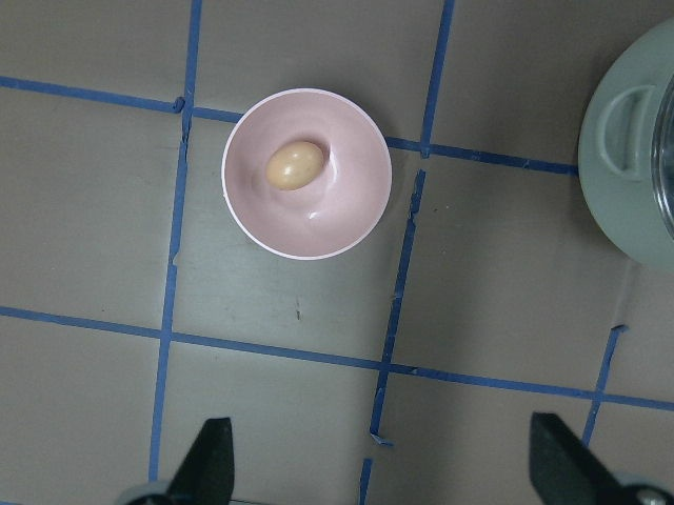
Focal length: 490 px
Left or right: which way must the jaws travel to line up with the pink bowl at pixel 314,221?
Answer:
left
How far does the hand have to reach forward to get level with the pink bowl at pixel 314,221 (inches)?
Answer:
13.4 in
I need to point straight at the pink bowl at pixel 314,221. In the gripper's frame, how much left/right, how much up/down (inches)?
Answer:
1.5 in to the left and 2.2 in up
